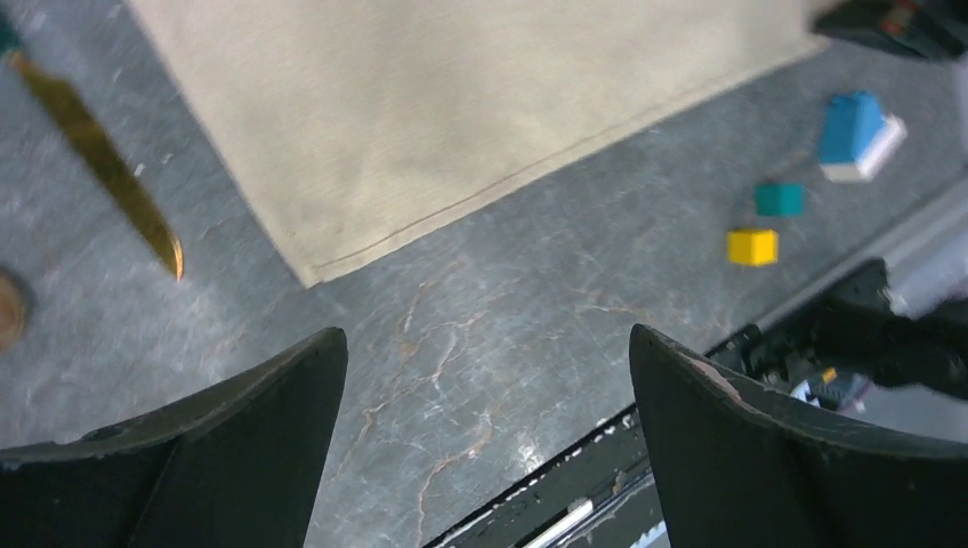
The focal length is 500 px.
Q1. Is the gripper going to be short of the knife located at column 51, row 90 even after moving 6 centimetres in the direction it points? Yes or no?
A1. yes

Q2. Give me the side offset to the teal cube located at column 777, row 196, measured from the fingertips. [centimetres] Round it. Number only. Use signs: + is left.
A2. -24

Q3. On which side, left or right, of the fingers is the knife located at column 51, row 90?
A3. left

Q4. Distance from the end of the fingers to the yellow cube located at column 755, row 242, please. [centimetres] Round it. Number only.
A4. 33

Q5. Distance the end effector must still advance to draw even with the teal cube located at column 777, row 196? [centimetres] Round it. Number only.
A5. 22

